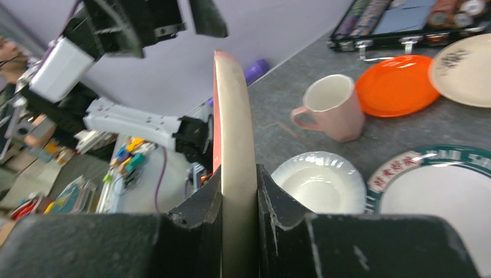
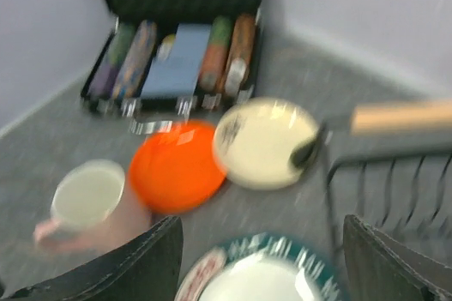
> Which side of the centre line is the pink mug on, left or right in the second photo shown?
left
